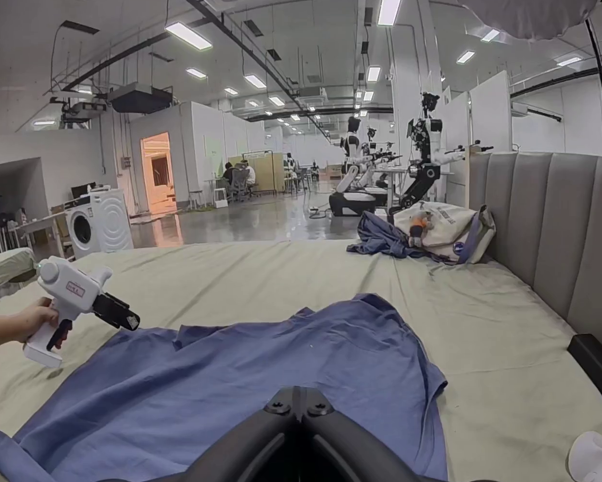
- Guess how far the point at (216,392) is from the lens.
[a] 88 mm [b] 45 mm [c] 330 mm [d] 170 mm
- c
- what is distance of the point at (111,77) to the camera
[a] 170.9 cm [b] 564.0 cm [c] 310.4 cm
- b
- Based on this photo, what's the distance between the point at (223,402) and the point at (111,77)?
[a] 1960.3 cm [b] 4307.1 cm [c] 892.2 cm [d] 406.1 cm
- c
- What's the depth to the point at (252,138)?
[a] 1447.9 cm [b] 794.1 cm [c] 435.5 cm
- b
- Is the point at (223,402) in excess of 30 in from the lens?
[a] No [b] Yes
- a
